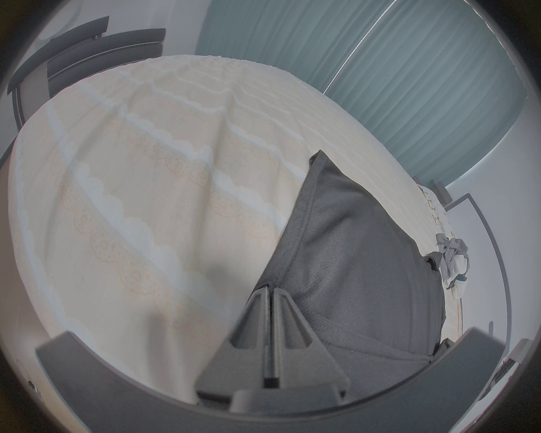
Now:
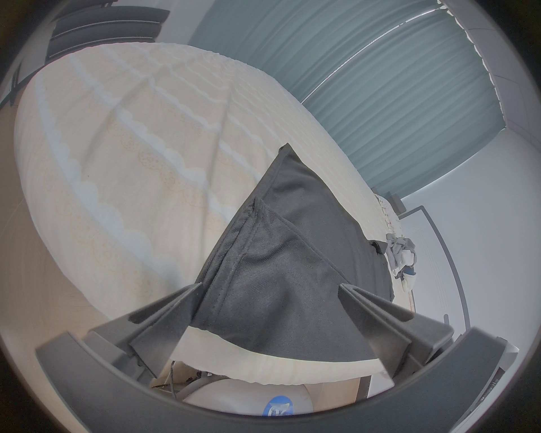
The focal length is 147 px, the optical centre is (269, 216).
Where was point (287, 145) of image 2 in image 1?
[320, 153]
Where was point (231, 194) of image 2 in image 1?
[234, 277]
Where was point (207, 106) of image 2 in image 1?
[196, 121]
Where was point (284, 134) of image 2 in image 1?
[313, 136]
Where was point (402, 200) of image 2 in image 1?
[447, 188]
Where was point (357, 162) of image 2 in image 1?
[395, 150]
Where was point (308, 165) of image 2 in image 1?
[350, 176]
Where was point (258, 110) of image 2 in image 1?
[274, 109]
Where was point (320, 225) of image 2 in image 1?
[375, 273]
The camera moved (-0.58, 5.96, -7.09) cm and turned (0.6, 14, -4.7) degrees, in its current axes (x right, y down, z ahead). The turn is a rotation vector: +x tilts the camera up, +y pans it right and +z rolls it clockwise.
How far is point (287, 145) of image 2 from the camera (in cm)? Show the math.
Same point in image 1: (320, 153)
Lens distortion: too large to triangulate
Depth by eye: about 28.2 cm
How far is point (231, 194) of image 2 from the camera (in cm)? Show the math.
Same point in image 1: (234, 277)
Lens distortion: small
With the camera's turn undone = (234, 277) rotated by (-0.6, -14, 4.7) degrees = (187, 280)
Parallax in y = 280 - 194 = 86 px
Pixels from centre = 280 - 216 = 64 px
Depth = (focal length * move down - pixels from centre * move ahead) / parallax = (147 * 5.96 - 64 * (-7.09)) / 86 = (876.12 - (-453.76)) / 86 = 1329.88 / 86 = 15.5 cm
